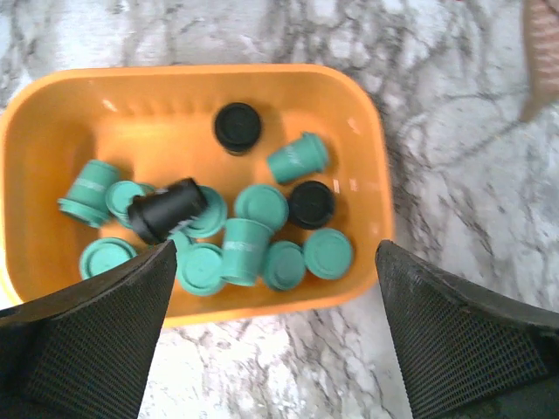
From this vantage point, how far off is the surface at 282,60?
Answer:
Around 0.300 metres.
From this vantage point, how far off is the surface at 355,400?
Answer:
Around 0.283 metres.
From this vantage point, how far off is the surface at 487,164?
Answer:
Around 0.320 metres.
